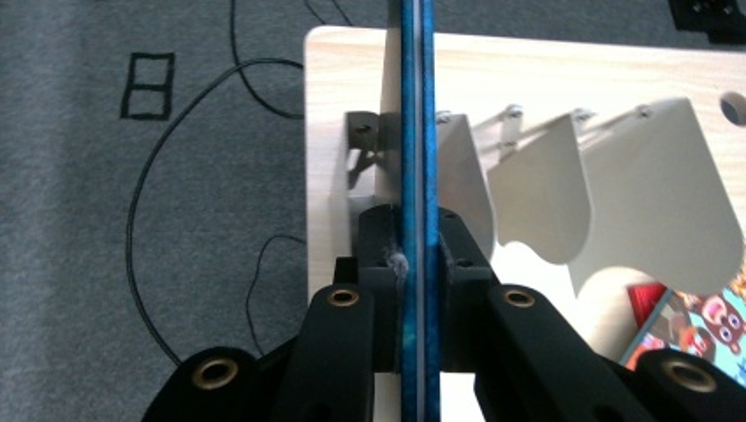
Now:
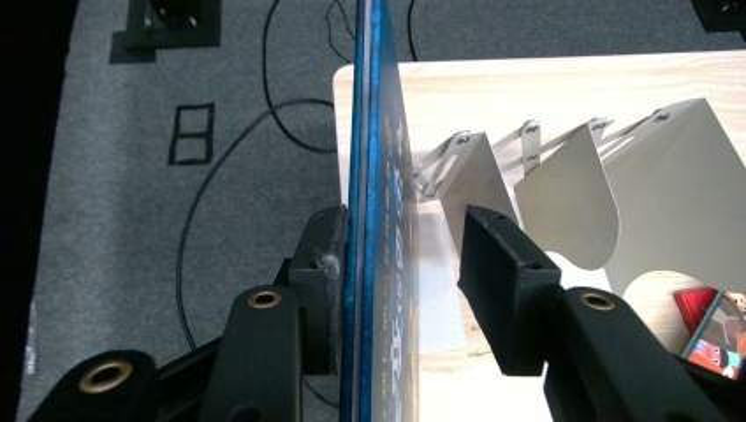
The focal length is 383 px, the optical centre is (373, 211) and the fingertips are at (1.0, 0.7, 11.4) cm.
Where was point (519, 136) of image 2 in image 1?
[501, 120]
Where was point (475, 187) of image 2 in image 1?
[450, 168]
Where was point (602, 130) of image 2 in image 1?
[585, 123]
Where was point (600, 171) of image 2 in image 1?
[578, 164]
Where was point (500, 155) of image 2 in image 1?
[478, 139]
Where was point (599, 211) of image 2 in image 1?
[571, 205]
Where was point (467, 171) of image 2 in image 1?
[443, 152]
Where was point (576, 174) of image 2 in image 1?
[552, 165]
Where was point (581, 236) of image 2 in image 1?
[550, 228]
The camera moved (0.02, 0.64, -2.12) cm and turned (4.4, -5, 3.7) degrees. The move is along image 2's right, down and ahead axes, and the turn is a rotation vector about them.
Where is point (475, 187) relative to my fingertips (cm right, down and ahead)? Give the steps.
In image 1: (450, 168)
Lens distortion: small
With the camera's turn undone = (450, 168) rotated by (-4.4, 5, -3.7) degrees = (483, 191)
Disparity in x = 483 − 475 = 8 px, too small to triangulate
Estimated depth ≈ 30.1 cm
Right of the camera = (x − centre x) × depth / focal length = (475 − 373) × 30.1 / 383 = 8.0 cm
Down from the camera = (y − centre y) × depth / focal length = (187 − 211) × 30.1 / 383 = -1.9 cm
From the fingertips = (right, down, depth) − fingertips = (8.0, -1.9, 30.1) − (1.0, 0.7, 11.4) = (7.0, -2.6, 18.7) cm
Is that point where the fingertips would close? no
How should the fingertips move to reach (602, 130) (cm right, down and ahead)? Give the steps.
In image 1: (585, 123)
Lens distortion: small
With the camera's turn undone = (585, 123) rotated by (-4.4, 5, -3.7) degrees = (621, 135)
Disparity in x = 621 − 602 = 19 px
Pixels from centre = 621 − 373 = 248 px
Depth = (focal length × move right − pixels from centre × move ahead) / disparity = (383 × 0.02 − 248 × (-2.12)) / 19 = (7.66 − (-525.76)) / 19 = 533.42 / 19 = 28.1 cm
Right of the camera ≈ 17.0 cm
Down from the camera ≈ -6.0 cm
From the fingertips = (right, down, depth) − fingertips = (17.0, -6.0, 28.1) − (1.0, 0.7, 11.4) = (16.0, -6.7, 16.7) cm
Is that point where the fingertips would close? no
